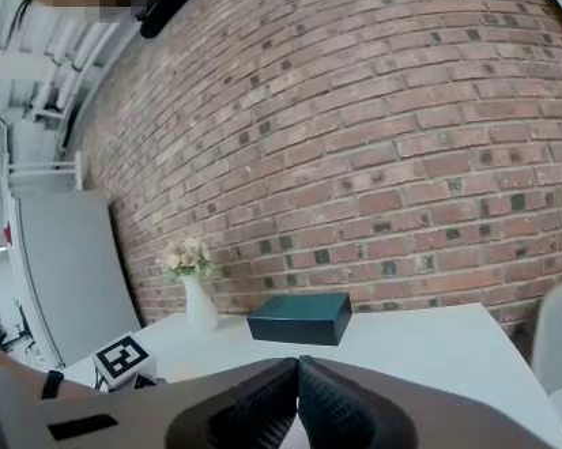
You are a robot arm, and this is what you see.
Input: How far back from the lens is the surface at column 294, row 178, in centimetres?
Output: 60.0 centimeters
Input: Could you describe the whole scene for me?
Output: A white table stands in front of a brick wall, with a vase of pale flowers and a dark box on it. A black-and-white square marker sits at the left, and dark gripper parts fill the bottom of the view. White pipes run along the upper left.
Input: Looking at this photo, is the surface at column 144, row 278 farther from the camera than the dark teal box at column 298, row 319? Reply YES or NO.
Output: YES
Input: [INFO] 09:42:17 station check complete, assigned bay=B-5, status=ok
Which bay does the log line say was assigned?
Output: Bay B-5
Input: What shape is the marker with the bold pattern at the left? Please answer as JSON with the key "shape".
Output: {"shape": "square"}
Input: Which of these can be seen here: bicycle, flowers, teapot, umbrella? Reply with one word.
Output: Flowers
